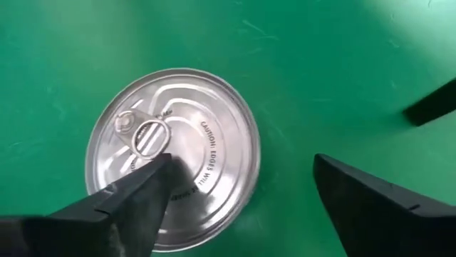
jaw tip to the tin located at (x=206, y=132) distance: 2.6 centimetres
